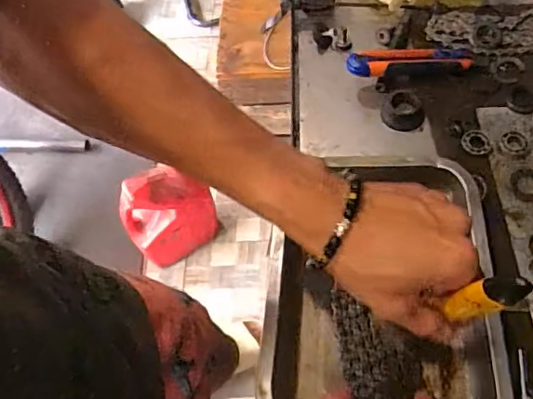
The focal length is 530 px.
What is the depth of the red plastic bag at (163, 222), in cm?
137.0
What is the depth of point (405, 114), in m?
0.583
